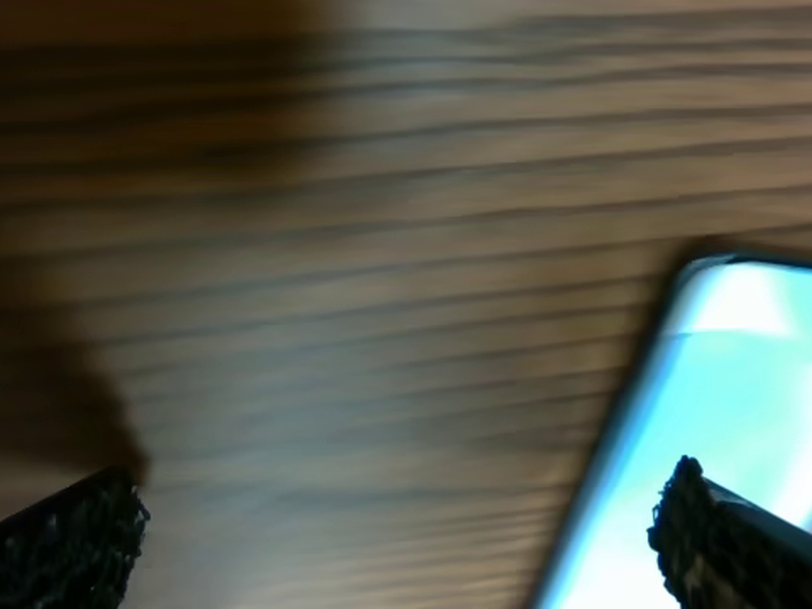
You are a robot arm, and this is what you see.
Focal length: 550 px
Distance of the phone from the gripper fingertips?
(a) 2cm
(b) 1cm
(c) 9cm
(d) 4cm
c
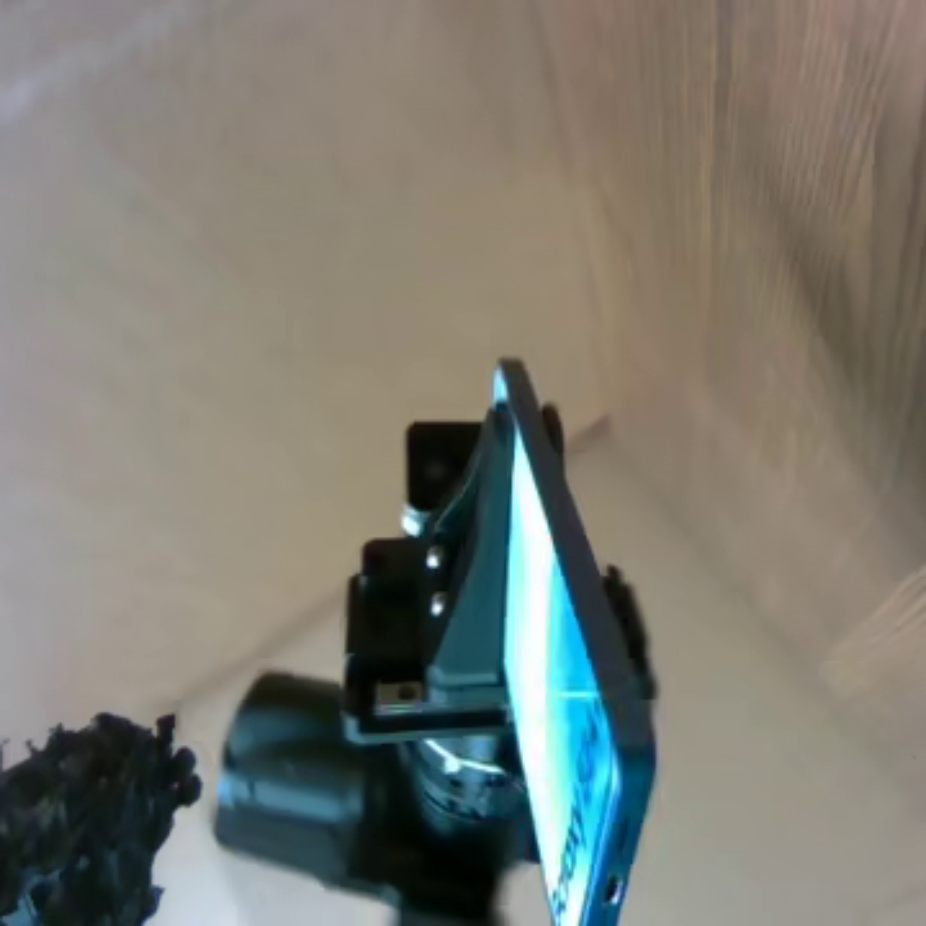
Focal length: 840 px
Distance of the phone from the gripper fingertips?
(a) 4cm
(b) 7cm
b
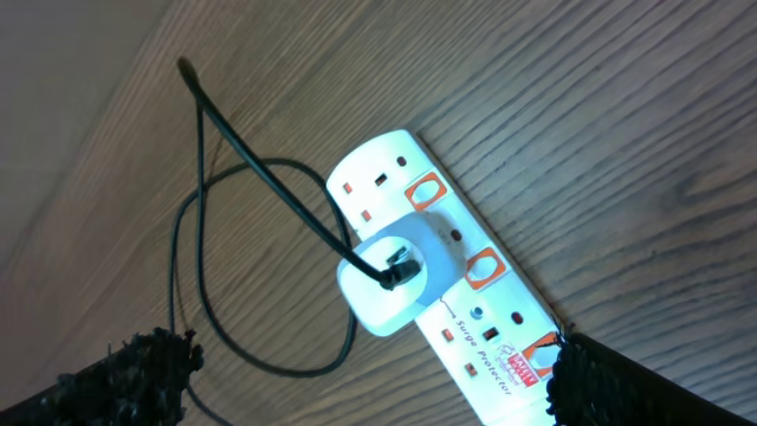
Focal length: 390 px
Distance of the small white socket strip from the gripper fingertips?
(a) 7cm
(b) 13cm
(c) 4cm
b
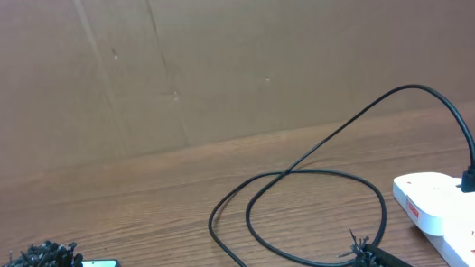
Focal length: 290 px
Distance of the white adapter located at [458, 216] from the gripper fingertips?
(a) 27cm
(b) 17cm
a
